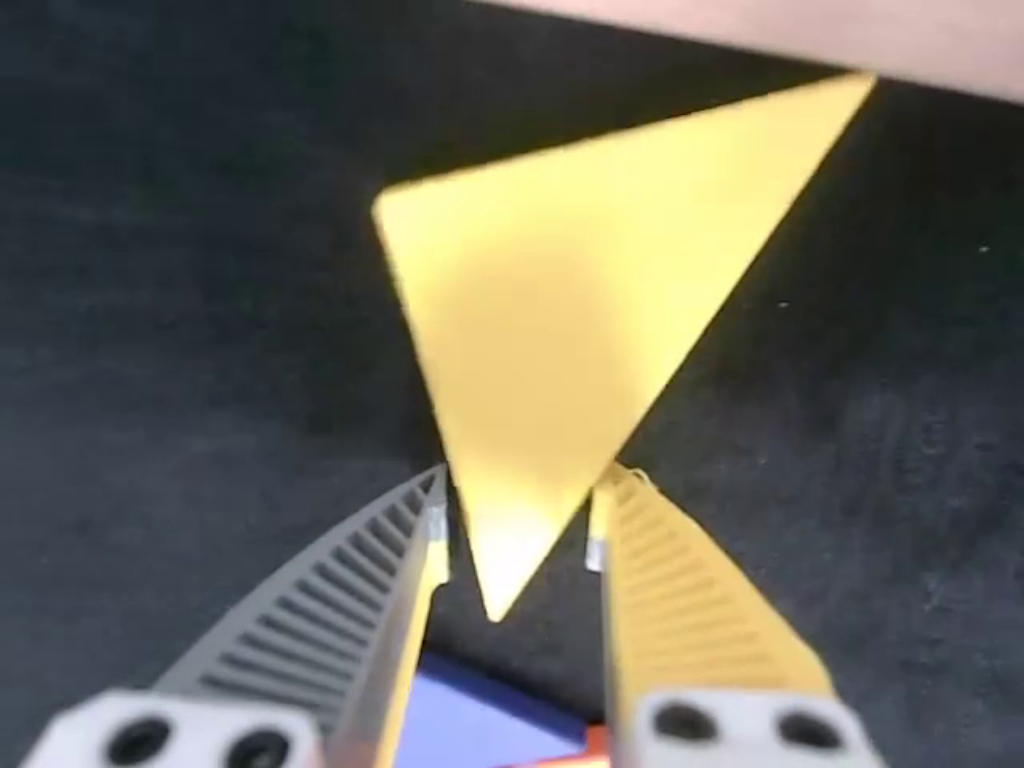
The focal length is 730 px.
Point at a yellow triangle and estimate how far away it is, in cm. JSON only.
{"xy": [592, 320], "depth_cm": 11.3}
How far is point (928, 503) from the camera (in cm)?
13.3
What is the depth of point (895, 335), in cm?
11.9
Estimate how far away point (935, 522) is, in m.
0.14
